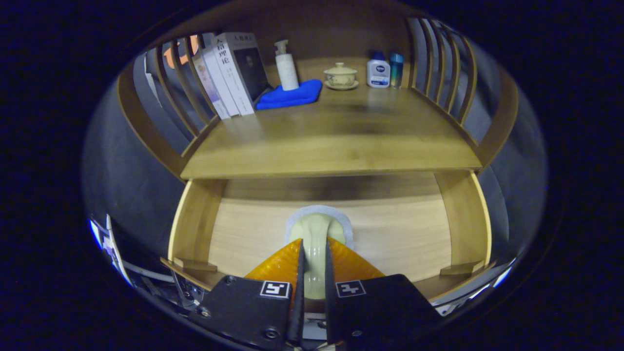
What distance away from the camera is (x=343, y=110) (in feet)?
0.855

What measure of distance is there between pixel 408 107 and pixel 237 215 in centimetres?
44.9

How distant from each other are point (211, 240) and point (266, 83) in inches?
19.04

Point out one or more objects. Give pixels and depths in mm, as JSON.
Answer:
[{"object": "pale green ceramic spoon", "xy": [314, 243], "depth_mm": 121}, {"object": "wooden countertop", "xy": [331, 146], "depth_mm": 201}, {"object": "open bamboo drawer", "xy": [195, 224], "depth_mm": 222}]

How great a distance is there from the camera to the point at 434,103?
242 millimetres

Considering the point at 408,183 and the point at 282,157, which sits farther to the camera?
the point at 408,183

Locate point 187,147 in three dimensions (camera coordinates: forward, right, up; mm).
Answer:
(229, -260, 72)

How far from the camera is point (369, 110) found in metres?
0.255

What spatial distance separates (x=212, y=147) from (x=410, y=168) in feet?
1.069

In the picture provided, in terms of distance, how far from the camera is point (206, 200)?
266 millimetres

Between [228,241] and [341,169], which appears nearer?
[341,169]

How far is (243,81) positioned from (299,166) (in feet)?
0.854

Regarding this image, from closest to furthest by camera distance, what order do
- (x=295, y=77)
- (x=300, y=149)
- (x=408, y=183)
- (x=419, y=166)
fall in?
(x=419, y=166)
(x=300, y=149)
(x=408, y=183)
(x=295, y=77)

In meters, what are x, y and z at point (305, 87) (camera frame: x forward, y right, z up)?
(0.324, -0.027, 0.257)

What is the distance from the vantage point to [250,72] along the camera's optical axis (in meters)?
0.253

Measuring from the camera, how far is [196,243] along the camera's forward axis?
0.689 feet

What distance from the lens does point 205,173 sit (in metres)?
0.204

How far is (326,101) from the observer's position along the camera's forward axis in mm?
293
